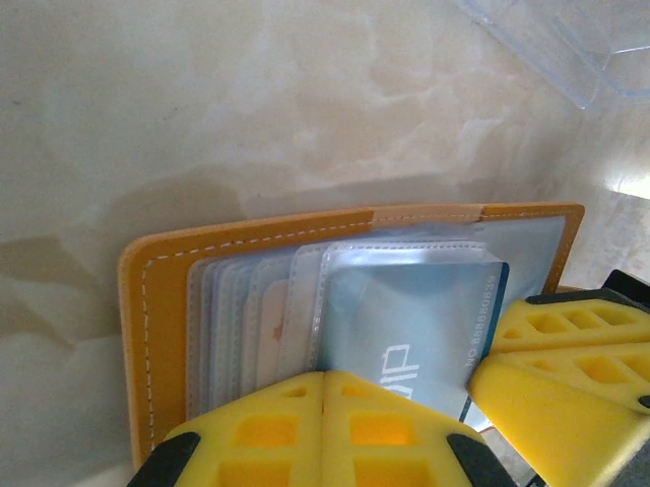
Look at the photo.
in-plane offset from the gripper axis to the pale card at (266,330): left 1.1 centimeters, up 2.3 centimeters
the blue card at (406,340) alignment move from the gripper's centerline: right 2.1 centimeters, up 0.8 centimeters
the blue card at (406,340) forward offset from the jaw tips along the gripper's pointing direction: 0.9 centimeters
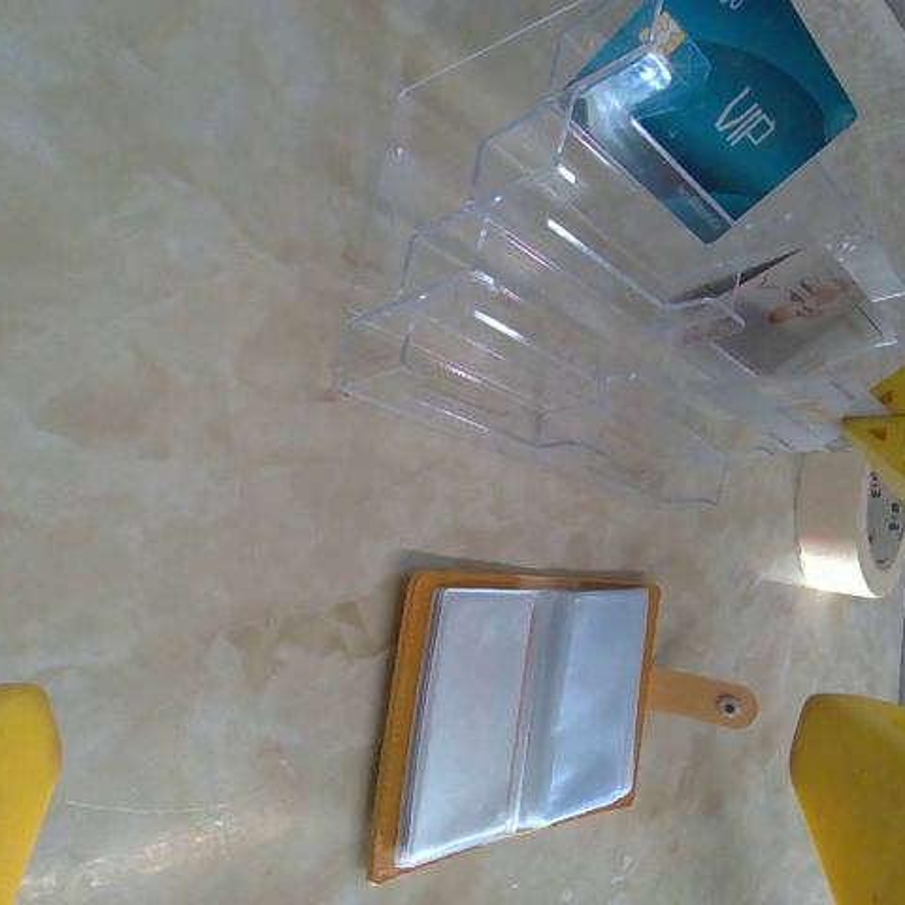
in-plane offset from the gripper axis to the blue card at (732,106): right 8.6 centimeters, up 7.0 centimeters
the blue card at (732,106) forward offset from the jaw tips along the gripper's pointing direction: 15.8 centimeters
